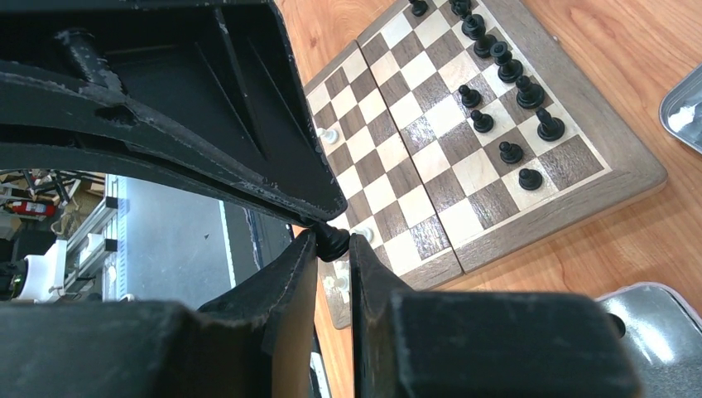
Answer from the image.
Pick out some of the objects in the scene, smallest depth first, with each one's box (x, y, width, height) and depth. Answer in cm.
- metal tray: [599, 283, 103, 115]; 21.9 cm
- wooden chess board: [305, 0, 361, 328]; 31.6 cm
- red fire extinguisher: [2, 201, 54, 15]; 324.7 cm

